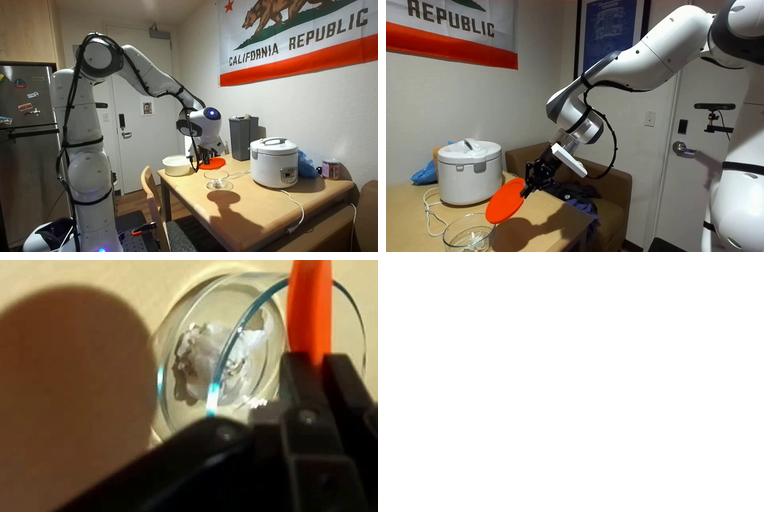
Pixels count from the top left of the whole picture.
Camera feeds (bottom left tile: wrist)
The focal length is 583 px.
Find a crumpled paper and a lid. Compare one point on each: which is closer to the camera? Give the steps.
Crumpled paper: pixel (198, 354), depth ≈ 39.0 cm
Lid: pixel (309, 304), depth ≈ 16.9 cm
Depths: 16.9 < 39.0
Answer: lid
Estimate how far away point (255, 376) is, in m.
0.438
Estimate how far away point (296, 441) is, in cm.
11.8
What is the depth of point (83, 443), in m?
0.371
